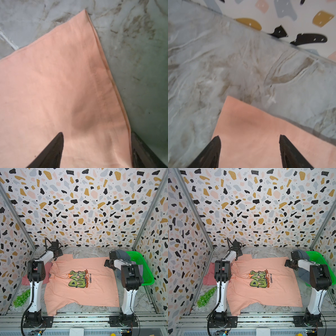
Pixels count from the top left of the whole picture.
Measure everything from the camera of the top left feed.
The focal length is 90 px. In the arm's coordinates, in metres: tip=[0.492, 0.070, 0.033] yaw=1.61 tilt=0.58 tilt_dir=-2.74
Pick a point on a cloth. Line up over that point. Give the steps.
Cloth: pixel (51, 87)
Spot straight below the gripper: (97, 132)
Offset right in the image ≈ -0.059 m
Offset up in the image ≈ 0.046 m
Image right, in the arm's axes = (cos(yaw), sin(yaw)) = (cos(1.61), sin(1.61)) = (-0.039, 0.999)
Image up, in the arm's axes = (-sin(yaw), cos(yaw)) = (-0.999, -0.039)
Move = offset right × image right + offset up × image up = -0.059 × (-0.039, 0.999) + 0.046 × (-0.999, -0.039) = (-0.044, -0.061) m
New position = tip + move = (0.492, 0.070) + (-0.044, -0.061) = (0.448, 0.009) m
Distance to move = √((-0.044)² + (-0.061)²) = 0.075 m
Lined up before moving (within 0.02 m)? 0.075 ≥ 0.02, so no
